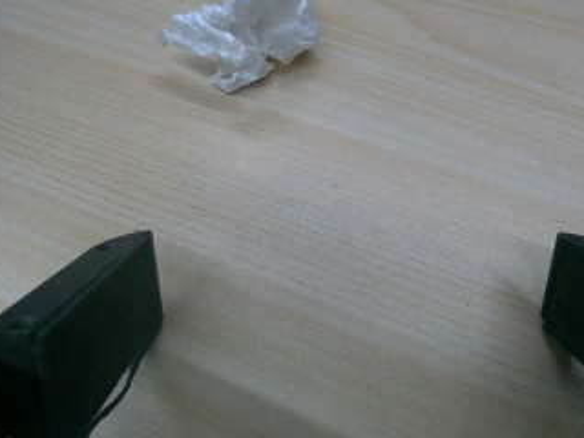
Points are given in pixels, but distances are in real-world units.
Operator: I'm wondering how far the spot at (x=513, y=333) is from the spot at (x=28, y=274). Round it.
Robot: 12 centimeters
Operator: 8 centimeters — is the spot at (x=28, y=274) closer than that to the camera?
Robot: no
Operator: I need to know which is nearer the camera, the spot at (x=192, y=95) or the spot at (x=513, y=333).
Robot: the spot at (x=513, y=333)
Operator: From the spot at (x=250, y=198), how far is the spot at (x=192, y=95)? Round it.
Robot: 4 centimeters
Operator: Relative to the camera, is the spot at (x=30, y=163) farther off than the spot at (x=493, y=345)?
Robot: yes
